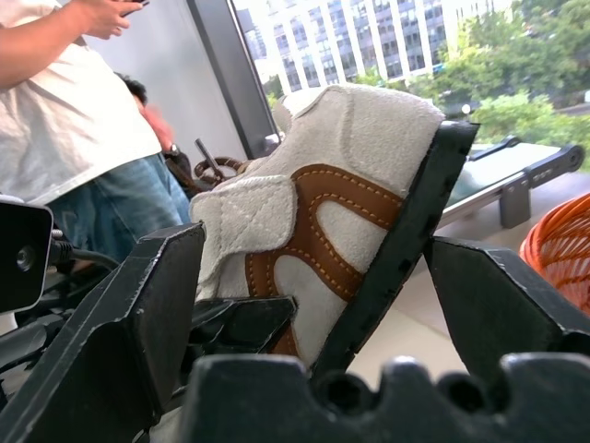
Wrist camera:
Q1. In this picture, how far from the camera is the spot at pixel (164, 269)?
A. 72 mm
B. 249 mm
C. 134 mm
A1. A. 72 mm

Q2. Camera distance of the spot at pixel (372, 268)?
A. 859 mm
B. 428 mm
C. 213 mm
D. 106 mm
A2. D. 106 mm

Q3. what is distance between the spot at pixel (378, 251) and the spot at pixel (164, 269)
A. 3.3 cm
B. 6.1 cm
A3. B. 6.1 cm

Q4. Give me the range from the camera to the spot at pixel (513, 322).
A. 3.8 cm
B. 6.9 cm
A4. B. 6.9 cm

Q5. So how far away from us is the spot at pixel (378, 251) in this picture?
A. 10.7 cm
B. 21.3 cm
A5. A. 10.7 cm

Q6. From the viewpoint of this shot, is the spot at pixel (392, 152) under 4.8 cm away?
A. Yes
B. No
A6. B. No

